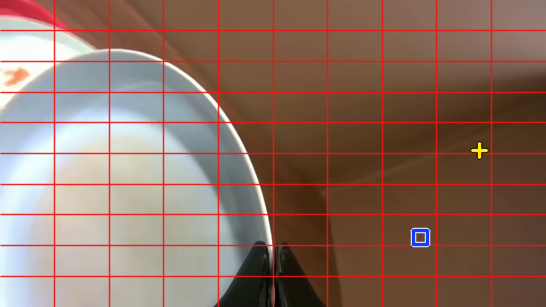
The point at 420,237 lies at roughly 26 inches from the camera.
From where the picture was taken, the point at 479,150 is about 27 inches away.
